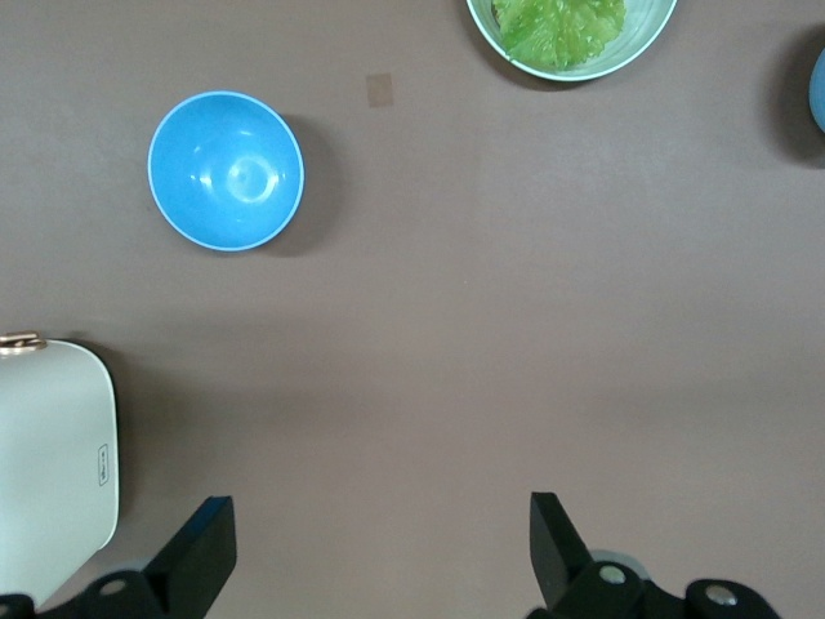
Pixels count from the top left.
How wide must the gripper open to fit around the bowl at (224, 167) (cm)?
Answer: 13.4 cm
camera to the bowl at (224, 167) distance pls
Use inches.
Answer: 18.5 in
